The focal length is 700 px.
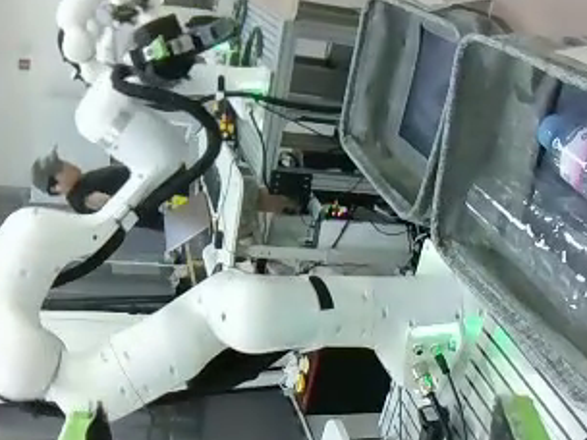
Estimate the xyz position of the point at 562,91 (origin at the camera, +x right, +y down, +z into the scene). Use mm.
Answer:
(254, -121, 622)

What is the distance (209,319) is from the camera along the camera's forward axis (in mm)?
965

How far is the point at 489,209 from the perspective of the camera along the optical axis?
68.4 centimetres

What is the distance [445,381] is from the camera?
1.076 m

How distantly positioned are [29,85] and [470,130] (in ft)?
16.991

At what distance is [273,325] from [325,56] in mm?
1766

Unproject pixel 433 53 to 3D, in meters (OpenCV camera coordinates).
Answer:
(0.184, -0.219, 0.892)

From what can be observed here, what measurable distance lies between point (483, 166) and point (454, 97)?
84mm

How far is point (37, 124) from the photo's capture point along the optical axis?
210.14 inches

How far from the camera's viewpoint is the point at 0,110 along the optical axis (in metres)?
5.246

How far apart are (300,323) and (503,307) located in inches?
17.38

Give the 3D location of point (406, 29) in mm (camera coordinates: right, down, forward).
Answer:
(156, -263, 940)

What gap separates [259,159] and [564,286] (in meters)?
1.937

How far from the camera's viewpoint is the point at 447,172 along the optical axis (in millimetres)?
670

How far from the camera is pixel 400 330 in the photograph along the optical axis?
1.054 metres

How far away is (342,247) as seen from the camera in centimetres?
264.5

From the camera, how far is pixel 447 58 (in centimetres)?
85.6
